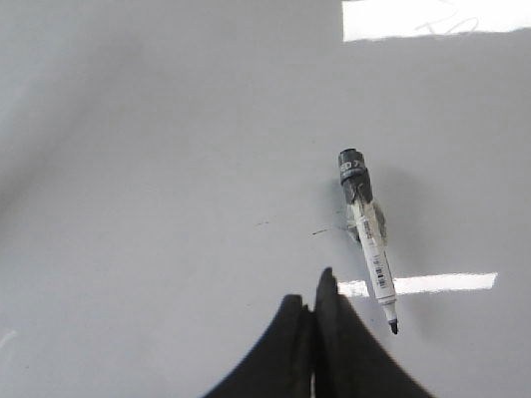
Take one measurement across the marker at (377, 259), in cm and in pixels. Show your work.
Physical span ~ 13.7 cm
Edge pixels: (348, 148), (397, 332)
Apparent span = sqrt((397 - 348)**2 + (332 - 148)**2) = 190 px
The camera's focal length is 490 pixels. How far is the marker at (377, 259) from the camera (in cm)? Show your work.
Distance = focal length * physical span / apparent span = 490 * 13.7 / 190 = 35.3 cm
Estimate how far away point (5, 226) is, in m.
0.38
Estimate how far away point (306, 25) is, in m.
0.42
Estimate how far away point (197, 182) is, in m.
0.39
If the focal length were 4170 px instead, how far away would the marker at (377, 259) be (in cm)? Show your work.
Distance = focal length * physical span / apparent span = 4170 * 13.7 / 190 = 300.7 cm
